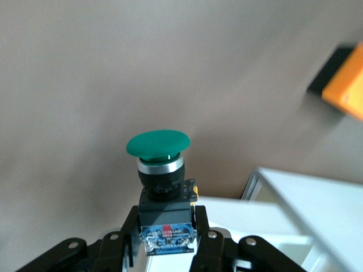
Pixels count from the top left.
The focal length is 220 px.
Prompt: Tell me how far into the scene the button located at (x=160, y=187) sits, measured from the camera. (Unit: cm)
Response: ~13.3 cm

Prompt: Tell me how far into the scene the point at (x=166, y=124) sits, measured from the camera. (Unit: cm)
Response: ~31.0 cm

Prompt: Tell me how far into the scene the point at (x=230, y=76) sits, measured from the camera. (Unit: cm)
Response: ~29.5 cm

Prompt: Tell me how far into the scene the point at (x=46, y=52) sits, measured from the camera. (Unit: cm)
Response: ~25.4 cm

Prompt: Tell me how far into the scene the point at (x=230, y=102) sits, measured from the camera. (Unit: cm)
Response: ~31.0 cm

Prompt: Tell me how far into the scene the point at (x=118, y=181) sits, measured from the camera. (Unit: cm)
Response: ~33.7 cm

